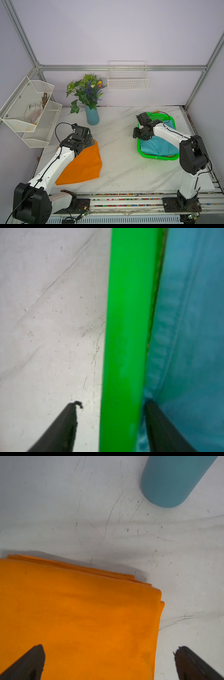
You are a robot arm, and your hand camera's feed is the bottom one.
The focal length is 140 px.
> I need to know whether the teal vase at pixel (173, 481) is less than 50 centimetres from the hand's fingertips. (yes/no)
yes
